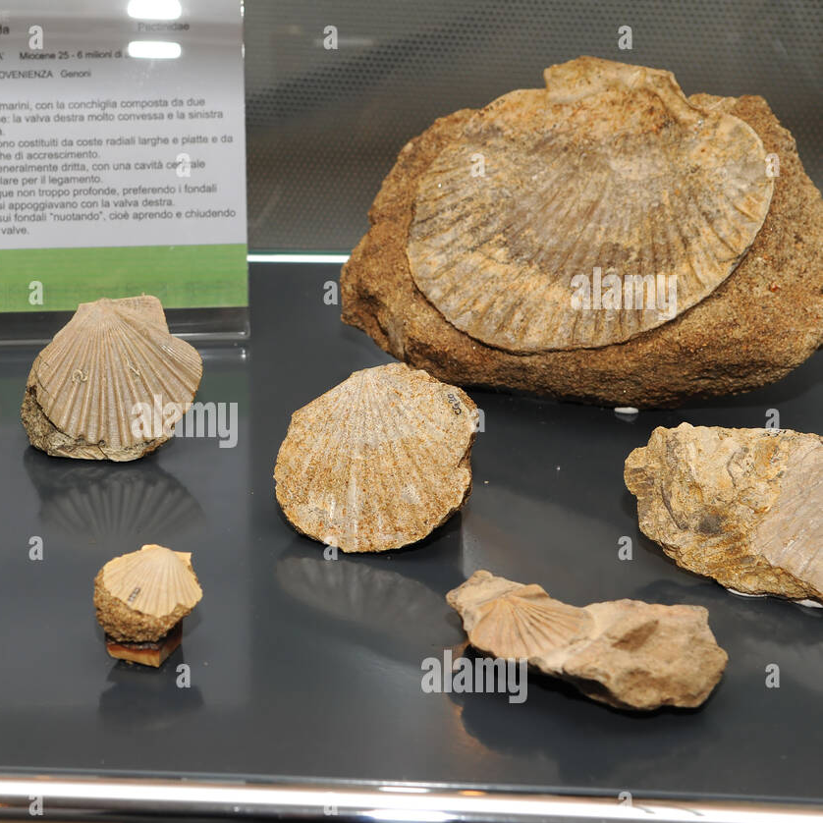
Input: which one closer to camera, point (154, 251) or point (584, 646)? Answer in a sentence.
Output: It looks like point (584, 646) is nearer.
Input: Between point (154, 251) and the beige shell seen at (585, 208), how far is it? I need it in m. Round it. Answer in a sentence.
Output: I get 0.19 metres.
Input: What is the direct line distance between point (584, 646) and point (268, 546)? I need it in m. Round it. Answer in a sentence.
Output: I get 0.13 metres.
